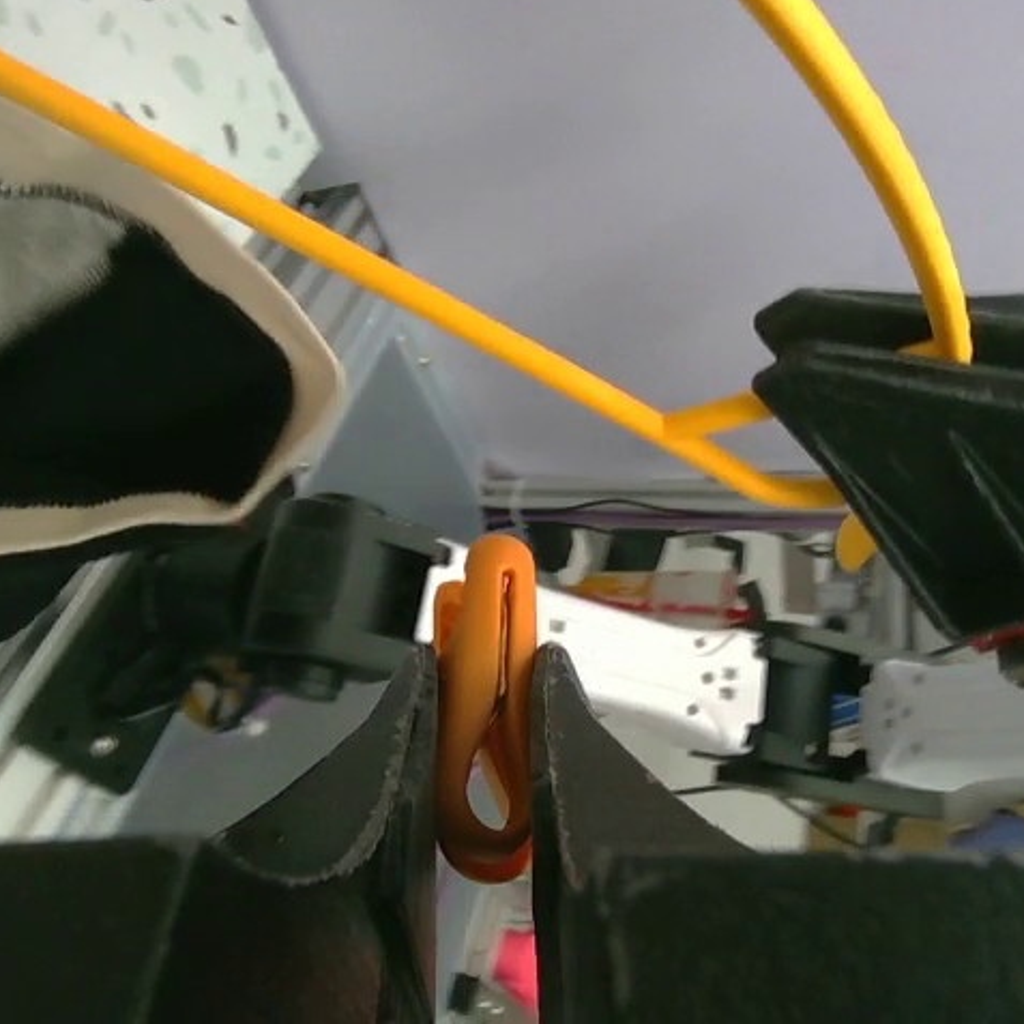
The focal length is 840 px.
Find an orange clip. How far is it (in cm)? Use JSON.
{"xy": [486, 610], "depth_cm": 14.5}
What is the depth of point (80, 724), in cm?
38.0
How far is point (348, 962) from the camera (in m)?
0.069
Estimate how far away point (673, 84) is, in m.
0.458
